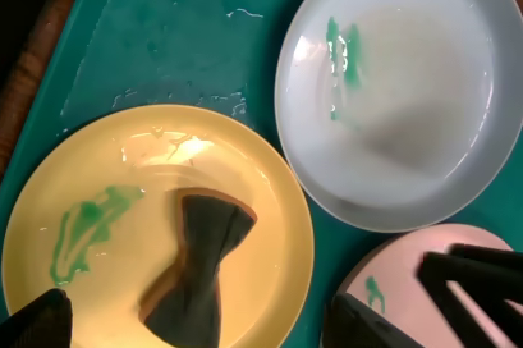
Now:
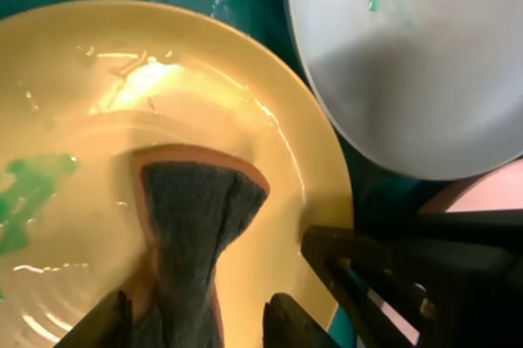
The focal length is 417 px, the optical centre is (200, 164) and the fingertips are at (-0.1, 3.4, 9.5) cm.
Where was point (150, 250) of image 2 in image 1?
[181, 252]
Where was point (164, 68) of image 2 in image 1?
[201, 142]
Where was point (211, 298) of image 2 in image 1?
[215, 286]
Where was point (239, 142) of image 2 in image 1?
[243, 191]
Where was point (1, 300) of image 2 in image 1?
[87, 271]
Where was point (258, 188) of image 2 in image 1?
[249, 217]
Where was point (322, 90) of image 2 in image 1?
[298, 165]
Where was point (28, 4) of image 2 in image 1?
[130, 101]
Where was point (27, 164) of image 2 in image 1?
[116, 189]
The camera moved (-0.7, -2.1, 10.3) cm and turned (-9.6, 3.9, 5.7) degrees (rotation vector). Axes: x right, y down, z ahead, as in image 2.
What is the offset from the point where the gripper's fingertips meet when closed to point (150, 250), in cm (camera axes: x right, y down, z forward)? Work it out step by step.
Match in image 1: (181, 252)
Lens distortion: small
Without the rotation = (181, 252) rotated by (9.6, -3.9, -5.7) degrees = (158, 184)
Shift in y = 184 - 250 = -66 px
Pixels from centre = 184 - 164 = 20 px
Depth = (focal length × move down - pixels from centre × move ahead) / shift = (417 × (-2.1) - 20 × 10.3) / (-66) = (-875.7 - 206) / (-66) = -1081.7 / (-66) = 16.4 cm
Right of the camera = (x - centre x) × depth / focal length = (150 - 200) × 16.4 / 417 = -2.0 cm
Down from the camera = (y - centre y) × depth / focal length = (250 - 164) × 16.4 / 417 = 3.4 cm
Offset = (right, down, depth) - fingertips = (-2.0, 3.4, 16.4) - (-0.1, 3.4, 9.5) = (-1.9, 0.0, 6.9) cm
Between the fingers? no
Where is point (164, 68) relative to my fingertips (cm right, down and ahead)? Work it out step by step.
Match in image 1: (201, 142)
Lens distortion: small
Without the rotation = (201, 142) rotated by (9.6, -3.9, -5.7) degrees = (166, 72)
Shift in y = 72 - 68 = 4 px, too small to triangulate
Depth ≈ 15.5 cm
Right of the camera = (x - centre x) × depth / focal length = (164 - 200) × 15.5 / 417 = -1.3 cm
Down from the camera = (y - centre y) × depth / focal length = (68 - 164) × 15.5 / 417 = -3.6 cm
Offset = (right, down, depth) - fingertips = (-1.3, -3.6, 15.5) - (-0.1, 3.4, 9.5) = (-1.2, -7.0, 6.0) cm
Between the fingers? no
